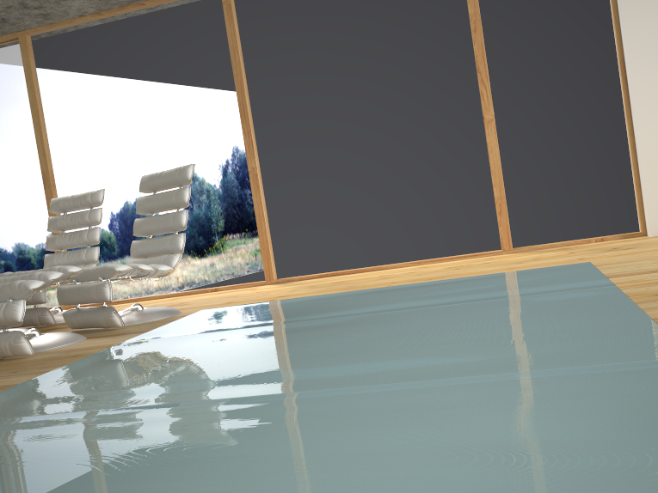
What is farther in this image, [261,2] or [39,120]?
[39,120]

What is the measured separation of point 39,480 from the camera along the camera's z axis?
67.0 inches

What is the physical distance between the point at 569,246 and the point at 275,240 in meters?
2.26

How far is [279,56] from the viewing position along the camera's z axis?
604 centimetres

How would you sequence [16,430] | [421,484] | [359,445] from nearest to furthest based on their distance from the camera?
[421,484] < [359,445] < [16,430]

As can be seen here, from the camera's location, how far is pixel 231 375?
8.53 feet

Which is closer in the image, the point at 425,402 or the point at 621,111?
the point at 425,402

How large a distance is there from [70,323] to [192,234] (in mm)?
1738

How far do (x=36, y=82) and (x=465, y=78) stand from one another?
12.0 ft

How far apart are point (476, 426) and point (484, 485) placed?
0.34 metres

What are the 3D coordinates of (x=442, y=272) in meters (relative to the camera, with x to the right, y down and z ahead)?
(0.75, 0.17, 5.07)

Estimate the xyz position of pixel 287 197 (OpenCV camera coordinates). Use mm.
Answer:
(-332, -390, 6120)

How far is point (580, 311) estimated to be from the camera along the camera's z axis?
9.38ft

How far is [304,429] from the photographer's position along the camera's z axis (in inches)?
71.0

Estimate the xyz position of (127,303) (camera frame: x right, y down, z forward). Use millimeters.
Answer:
(-1715, 488, 6446)

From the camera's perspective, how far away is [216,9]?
6.13 metres

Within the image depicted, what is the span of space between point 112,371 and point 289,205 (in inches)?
127

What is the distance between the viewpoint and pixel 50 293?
2327cm

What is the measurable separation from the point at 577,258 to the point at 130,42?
13.1 ft

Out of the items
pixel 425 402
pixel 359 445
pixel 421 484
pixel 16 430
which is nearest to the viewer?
pixel 421 484

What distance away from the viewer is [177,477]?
1.59 metres

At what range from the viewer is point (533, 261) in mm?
4914

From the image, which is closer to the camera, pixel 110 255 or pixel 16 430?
pixel 16 430
